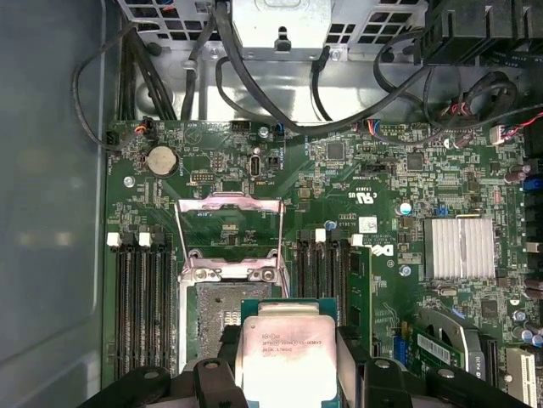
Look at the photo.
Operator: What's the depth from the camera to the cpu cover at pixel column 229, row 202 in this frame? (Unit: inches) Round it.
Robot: 7
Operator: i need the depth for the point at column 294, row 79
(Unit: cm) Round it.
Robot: 26
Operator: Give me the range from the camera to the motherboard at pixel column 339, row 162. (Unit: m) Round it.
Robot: 0.24
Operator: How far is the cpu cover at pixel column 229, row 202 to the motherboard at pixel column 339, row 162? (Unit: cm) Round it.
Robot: 10
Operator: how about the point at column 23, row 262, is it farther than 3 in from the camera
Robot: Yes.
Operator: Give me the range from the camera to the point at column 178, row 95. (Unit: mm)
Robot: 258
